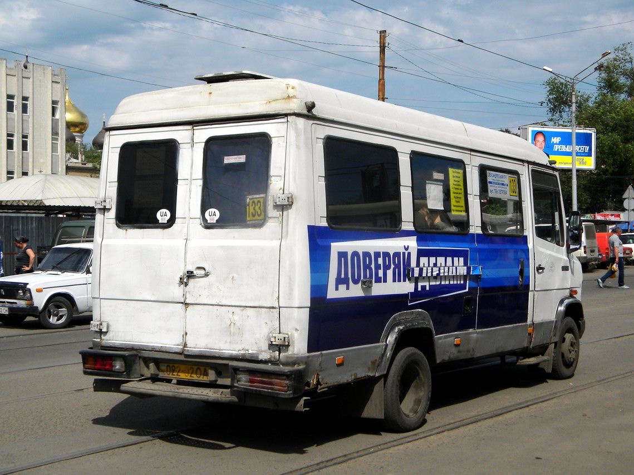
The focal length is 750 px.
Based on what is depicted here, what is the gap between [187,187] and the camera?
5.91 m

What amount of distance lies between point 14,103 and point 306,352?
205ft

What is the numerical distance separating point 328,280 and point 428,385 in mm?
1717

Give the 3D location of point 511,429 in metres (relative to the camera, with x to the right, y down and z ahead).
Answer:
(1.72, 1.70, 6.60)

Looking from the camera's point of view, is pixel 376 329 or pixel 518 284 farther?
pixel 518 284

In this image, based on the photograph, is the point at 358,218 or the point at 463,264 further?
the point at 463,264

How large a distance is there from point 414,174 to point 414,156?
6.7 inches

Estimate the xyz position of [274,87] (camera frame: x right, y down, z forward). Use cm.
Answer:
(-32, -112, 559)

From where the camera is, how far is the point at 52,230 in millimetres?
26988

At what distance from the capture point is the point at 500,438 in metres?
6.28

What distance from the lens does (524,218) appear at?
830 centimetres

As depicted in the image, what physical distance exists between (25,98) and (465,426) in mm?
62683

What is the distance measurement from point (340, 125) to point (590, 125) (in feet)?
203

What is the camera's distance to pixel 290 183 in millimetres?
5422

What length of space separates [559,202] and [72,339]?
27.8 feet

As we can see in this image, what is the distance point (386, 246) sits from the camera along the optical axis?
6144 millimetres

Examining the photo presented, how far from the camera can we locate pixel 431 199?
6.83m

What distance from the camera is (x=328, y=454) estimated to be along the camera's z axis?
5746 mm

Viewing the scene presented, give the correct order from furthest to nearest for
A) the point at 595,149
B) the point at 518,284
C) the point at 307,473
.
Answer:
the point at 595,149
the point at 518,284
the point at 307,473

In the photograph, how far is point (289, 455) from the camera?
573 centimetres

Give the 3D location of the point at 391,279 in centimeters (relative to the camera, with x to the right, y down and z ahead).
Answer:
(61, 35, 616)

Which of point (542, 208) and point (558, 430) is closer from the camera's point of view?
point (558, 430)

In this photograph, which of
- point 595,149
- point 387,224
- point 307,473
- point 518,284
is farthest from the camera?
point 595,149
